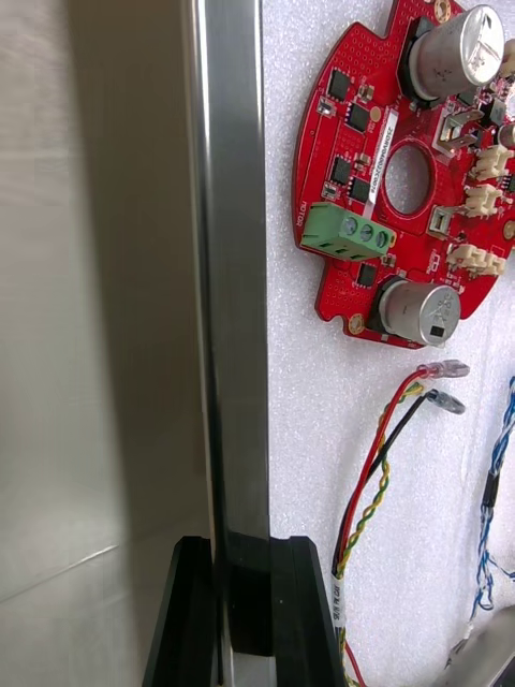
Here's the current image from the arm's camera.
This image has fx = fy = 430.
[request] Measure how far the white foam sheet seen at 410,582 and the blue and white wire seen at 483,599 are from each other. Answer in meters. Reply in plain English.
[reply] The white foam sheet seen at 410,582 and the blue and white wire seen at 483,599 sit about 0.113 m from each other.
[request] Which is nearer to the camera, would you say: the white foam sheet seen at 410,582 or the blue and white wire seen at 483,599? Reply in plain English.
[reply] When the white foam sheet seen at 410,582 and the blue and white wire seen at 483,599 are compared by distance to the camera, the closer is the white foam sheet.
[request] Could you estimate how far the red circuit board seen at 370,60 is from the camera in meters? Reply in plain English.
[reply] The red circuit board seen at 370,60 lies at roughly 0.117 m from the camera.
